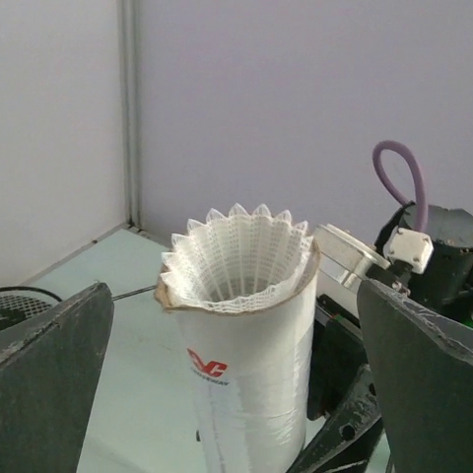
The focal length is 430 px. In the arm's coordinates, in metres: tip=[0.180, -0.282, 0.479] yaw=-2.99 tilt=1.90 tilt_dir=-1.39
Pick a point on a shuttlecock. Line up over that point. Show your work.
Shuttlecock: at (236, 286)
Going straight down, the gripper lands at: (227, 325)
Offset right in the image ≈ 0.005 m
Offset up in the image ≈ 0.043 m
Image right, in the arm's axes = (cos(yaw), sin(yaw)) = (cos(-2.99), sin(-2.99)) = (-0.989, -0.151)
Image up, in the arm's axes = (-sin(yaw), cos(yaw)) = (0.151, -0.989)
Move = offset right × image right + offset up × image up = 0.005 × (-0.989, -0.151) + 0.043 × (0.151, -0.989) = (0.002, -0.043) m
Goal = tip + move = (0.180, -0.282) + (0.002, -0.043) = (0.182, -0.325) m
Distance to move = √(0.002² + (-0.043)²) = 0.043 m
Lined up before the move (within 0.02 m)? 0.043 ≥ 0.02, so no
